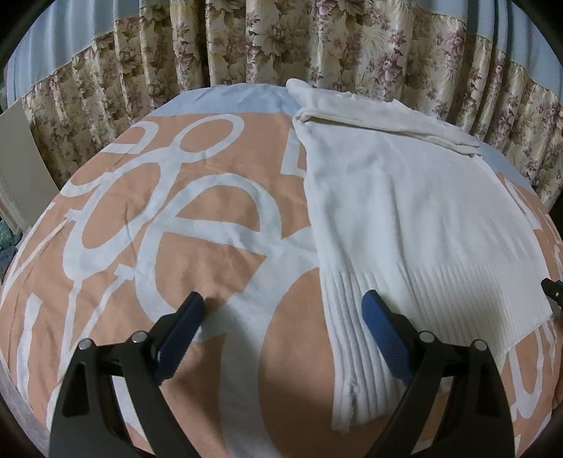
> How distant is pixel column 250, row 304 from the white knit garment at column 405, row 211? No need to be exact. Answer in a sentence.
The Euclidean distance from the white knit garment at column 405, row 211 to pixel column 250, row 304 measures 15 centimeters.
> Estimate the camera's range to pixel column 428, row 131. No need to be exact. Answer in a sentence.
In this image, the depth of pixel column 428, row 131 is roughly 30 centimeters.
> Give an estimate of the distance between pixel column 319, row 322 and pixel column 315, row 221. No need to be exact. Answer in a sentence.
Pixel column 315, row 221 lies at a distance from pixel column 319, row 322 of about 8 centimeters.
> Estimate the distance between the camera and the white knit garment at column 405, row 211. No need to be exact. Answer in a sentence.
Looking through the camera, the white knit garment at column 405, row 211 is about 17 centimeters away.
> What depth does the camera see pixel column 362, row 226 at? No need to be exact. Answer in a sentence.
From where the picture was taken, pixel column 362, row 226 is about 16 centimeters away.
> How far is pixel column 447, row 310 away from pixel column 173, row 278? No need to be exact. Answer in a sentence.
The direct distance between pixel column 447, row 310 and pixel column 173, row 278 works out to 19 centimeters.
